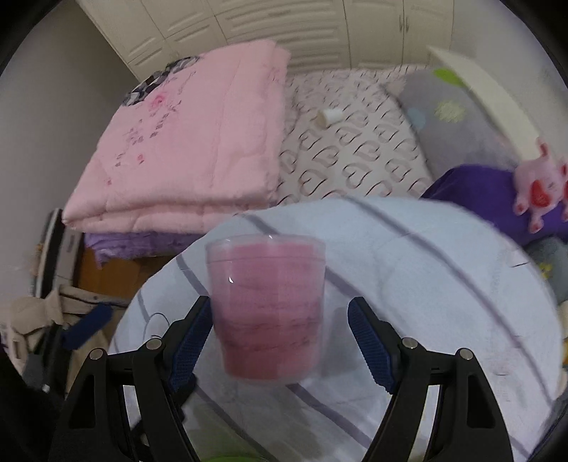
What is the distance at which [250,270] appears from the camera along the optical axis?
0.106 metres

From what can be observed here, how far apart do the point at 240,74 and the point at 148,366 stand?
2.825 feet

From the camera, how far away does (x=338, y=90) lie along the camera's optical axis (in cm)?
80.4

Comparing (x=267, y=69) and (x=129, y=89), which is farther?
(x=129, y=89)

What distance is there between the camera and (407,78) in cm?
60.3

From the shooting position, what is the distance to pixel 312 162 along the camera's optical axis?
717mm

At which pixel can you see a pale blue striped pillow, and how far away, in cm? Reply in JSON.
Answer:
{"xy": [426, 269], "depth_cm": 13.2}

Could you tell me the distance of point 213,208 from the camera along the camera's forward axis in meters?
0.531

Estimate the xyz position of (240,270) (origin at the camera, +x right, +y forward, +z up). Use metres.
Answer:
(-0.020, 0.106, -0.013)

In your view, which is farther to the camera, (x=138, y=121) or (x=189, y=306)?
(x=138, y=121)

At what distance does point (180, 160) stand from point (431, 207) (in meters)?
0.549

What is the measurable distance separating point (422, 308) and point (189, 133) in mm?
638

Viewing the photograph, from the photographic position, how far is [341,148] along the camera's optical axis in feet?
2.310

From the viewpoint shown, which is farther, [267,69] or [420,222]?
[267,69]

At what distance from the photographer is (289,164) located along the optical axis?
2.415 feet

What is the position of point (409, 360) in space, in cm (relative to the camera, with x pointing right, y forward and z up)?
(4.9, 6.4, -4.4)

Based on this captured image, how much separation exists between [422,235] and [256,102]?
0.626m

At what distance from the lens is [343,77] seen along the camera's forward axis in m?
0.832
